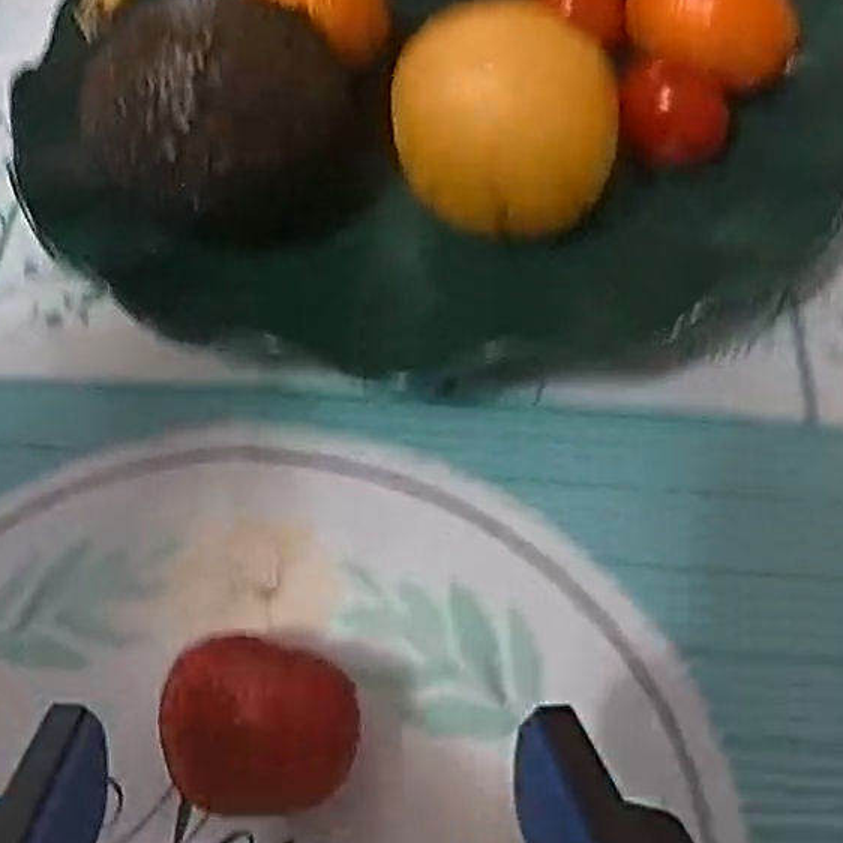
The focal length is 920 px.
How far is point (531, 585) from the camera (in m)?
0.171
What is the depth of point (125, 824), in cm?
16.3
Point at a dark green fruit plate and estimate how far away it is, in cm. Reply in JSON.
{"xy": [677, 261], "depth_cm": 18.3}
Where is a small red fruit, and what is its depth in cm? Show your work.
Pixel: (260, 722)
Edge pixels: (159, 725), (359, 725)
Span in the image = 359 - 159 = 200 px
Actual span: about 3.3 cm
Distance = focal length * actual span / span in the image = 920 * 3.3 / 200 = 15.2 cm
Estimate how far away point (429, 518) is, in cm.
18.2
